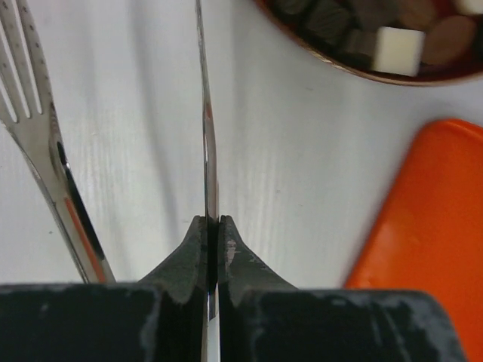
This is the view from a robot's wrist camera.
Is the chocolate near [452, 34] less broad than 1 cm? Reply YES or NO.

NO

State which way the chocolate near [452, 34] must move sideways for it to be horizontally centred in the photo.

left

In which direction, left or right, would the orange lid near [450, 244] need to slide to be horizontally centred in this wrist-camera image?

left

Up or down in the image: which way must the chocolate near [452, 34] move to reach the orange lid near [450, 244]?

down

